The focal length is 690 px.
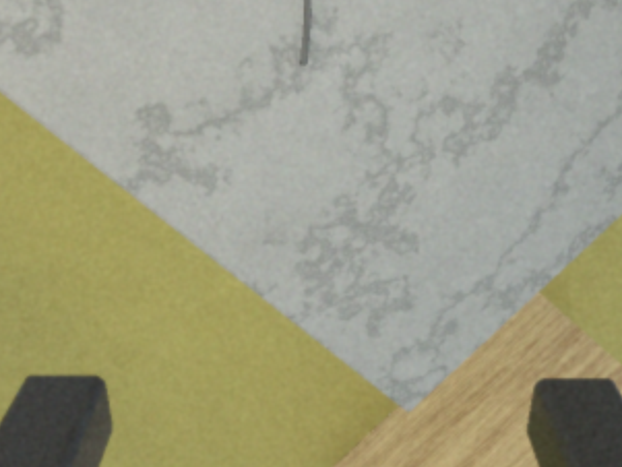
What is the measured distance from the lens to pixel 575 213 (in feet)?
1.648

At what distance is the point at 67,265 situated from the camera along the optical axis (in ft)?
4.046

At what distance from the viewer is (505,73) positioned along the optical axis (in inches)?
15.92

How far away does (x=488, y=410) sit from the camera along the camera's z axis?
5.628 feet

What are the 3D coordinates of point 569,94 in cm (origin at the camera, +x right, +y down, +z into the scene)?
(16.5, -8.9, 43.6)

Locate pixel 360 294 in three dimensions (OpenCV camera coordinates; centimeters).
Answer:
(3.2, 3.9, 45.2)

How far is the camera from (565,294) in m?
1.931

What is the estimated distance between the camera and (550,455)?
107 millimetres

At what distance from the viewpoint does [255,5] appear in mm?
319

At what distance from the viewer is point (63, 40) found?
0.292 m

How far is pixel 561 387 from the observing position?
0.112 meters
